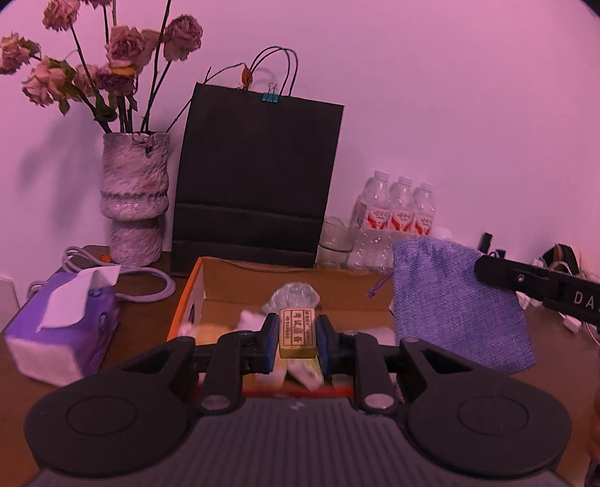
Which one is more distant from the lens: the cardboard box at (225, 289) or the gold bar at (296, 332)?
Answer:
the cardboard box
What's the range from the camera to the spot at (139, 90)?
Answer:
around 16.5 inches
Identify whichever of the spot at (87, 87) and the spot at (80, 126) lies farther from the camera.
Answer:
the spot at (80, 126)
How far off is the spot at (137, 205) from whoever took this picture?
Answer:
around 15.6 inches
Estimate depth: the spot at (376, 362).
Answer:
around 3.1 inches
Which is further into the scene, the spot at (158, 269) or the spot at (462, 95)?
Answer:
the spot at (462, 95)
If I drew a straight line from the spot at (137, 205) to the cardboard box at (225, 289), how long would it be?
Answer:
around 7.9 inches
